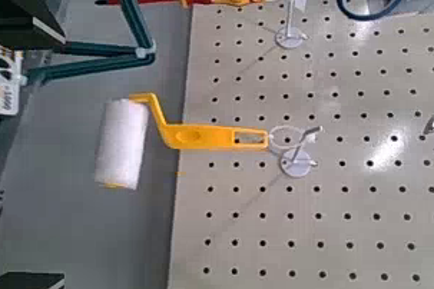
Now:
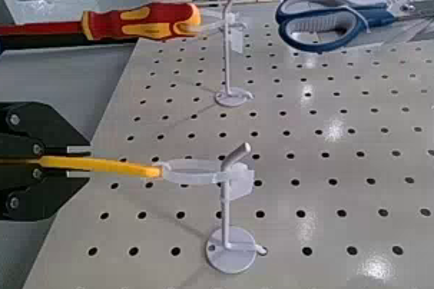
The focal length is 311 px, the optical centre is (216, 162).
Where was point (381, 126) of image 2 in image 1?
[407, 67]
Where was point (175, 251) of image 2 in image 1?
[261, 164]
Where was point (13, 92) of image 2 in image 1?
[95, 25]
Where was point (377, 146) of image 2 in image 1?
[399, 86]
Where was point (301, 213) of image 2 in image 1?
[340, 139]
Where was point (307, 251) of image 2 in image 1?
[342, 163]
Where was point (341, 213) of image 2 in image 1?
[366, 139]
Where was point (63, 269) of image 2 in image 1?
[197, 176]
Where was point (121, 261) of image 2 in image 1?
[230, 170]
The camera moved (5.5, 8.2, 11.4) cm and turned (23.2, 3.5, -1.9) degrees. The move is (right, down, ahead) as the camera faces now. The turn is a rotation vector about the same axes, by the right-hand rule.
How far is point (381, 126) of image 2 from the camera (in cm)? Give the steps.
Same point in image 1: (407, 67)
Lens distortion: small
Without the rotation = (407, 67) rotated by (-23.2, -3.5, 1.9) degrees = (377, 202)
Shift in y = 202 − 126 = 76 px
Pixels from centre = 202 − 162 = 40 px
Depth = (focal length × move down − pixels from centre × move ahead) / shift = (311 × 8.2 − 40 × 11.4) / 76 = (2550.2 − 456) / 76 = 2094.2 / 76 = 27.6 cm
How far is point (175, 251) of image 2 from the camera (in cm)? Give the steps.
Same point in image 1: (261, 164)
Lens distortion: small
Without the rotation = (261, 164) rotated by (-23.2, -3.5, 1.9) degrees = (242, 299)
Shift in x = 242 − 175 = 67 px
Pixels from centre = 242 − 216 = 26 px
Depth = (focal length × move right − pixels from centre × move ahead) / shift = (311 × 5.5 − 26 × 11.4) / 67 = (1710.5 − 296.4) / 67 = 1414.1 / 67 = 21.1 cm
